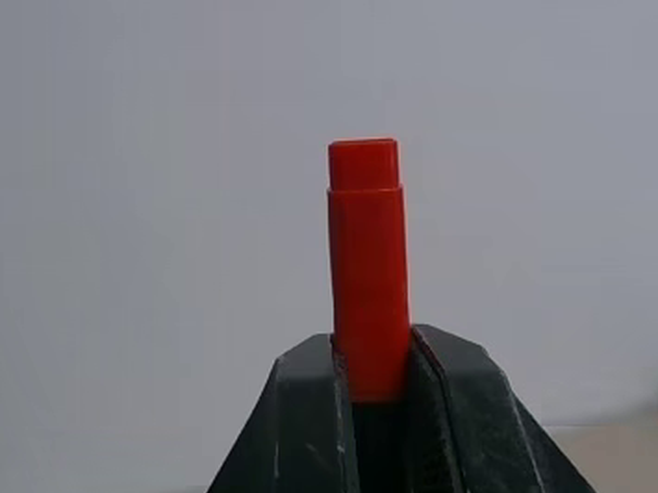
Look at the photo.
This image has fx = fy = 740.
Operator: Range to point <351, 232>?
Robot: 9.3 centimetres
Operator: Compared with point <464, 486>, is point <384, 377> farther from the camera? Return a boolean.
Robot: true
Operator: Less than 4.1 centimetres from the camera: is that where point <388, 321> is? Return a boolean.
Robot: false
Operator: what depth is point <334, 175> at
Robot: 9.4 centimetres
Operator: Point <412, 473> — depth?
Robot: 8.8 centimetres
